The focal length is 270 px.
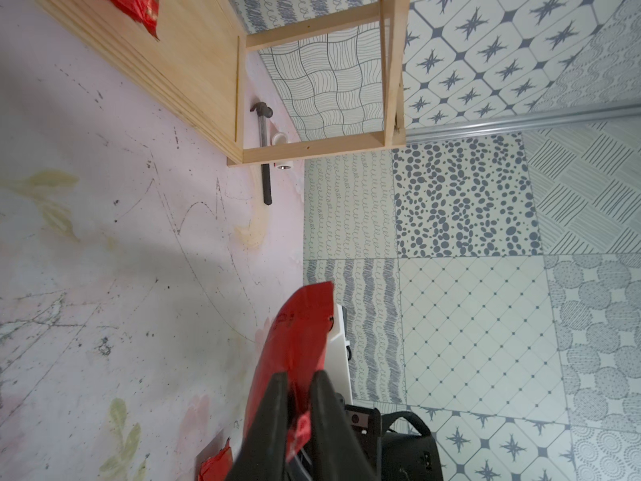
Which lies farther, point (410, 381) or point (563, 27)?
point (410, 381)

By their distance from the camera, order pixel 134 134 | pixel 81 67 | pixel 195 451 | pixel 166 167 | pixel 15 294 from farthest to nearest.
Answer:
1. pixel 195 451
2. pixel 166 167
3. pixel 134 134
4. pixel 81 67
5. pixel 15 294

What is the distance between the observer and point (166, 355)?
0.24 metres

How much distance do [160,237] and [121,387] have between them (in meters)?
0.12

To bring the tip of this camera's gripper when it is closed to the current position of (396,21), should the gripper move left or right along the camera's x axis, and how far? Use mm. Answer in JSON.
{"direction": "right", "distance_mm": 52}

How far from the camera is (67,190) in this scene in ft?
0.53

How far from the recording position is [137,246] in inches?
8.38

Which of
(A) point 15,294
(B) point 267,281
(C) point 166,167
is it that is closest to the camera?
(A) point 15,294

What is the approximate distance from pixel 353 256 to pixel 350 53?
1.572 feet

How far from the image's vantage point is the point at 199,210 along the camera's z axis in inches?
11.74

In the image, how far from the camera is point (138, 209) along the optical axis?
21.5cm

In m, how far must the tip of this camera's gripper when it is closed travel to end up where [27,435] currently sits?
0.17

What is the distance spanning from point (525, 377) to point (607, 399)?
0.15 m

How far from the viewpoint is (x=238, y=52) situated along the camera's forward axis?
35.2 centimetres

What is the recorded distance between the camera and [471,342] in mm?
715

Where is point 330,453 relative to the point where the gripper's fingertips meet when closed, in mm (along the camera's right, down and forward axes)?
(10, -3, -33)

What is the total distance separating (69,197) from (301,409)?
190 mm

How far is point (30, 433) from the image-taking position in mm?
141

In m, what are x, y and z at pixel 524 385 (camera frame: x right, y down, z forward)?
(0.472, 0.315, 0.679)

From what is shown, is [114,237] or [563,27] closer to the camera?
[114,237]

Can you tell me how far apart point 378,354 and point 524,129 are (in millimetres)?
697

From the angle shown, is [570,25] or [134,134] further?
[570,25]

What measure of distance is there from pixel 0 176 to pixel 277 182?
445 millimetres

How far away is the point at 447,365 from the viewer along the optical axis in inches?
28.25

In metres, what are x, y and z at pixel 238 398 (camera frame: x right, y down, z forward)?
(-0.116, 0.207, 0.374)

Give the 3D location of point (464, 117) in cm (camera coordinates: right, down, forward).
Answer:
(38.9, -31.4, 76.3)

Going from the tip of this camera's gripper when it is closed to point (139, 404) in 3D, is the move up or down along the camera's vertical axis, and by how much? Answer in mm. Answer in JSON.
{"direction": "down", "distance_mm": 78}
